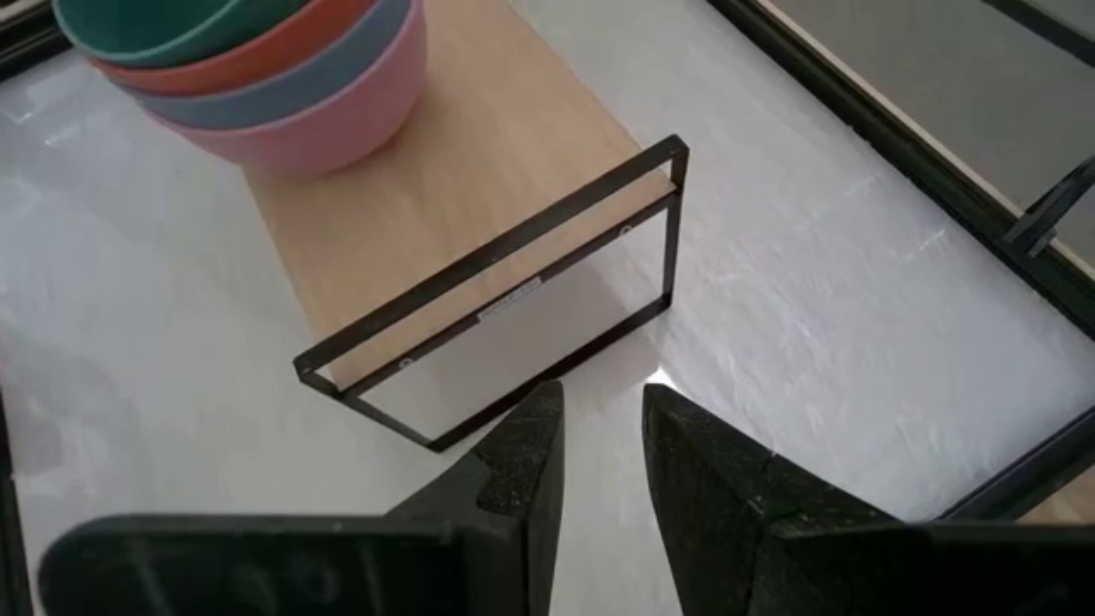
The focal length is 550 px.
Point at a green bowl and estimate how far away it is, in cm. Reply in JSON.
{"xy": [139, 33], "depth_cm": 26.4}
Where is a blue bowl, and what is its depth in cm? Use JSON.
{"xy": [271, 100], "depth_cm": 23.9}
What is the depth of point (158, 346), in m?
0.47
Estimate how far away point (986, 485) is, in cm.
33.5
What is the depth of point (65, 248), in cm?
53.5
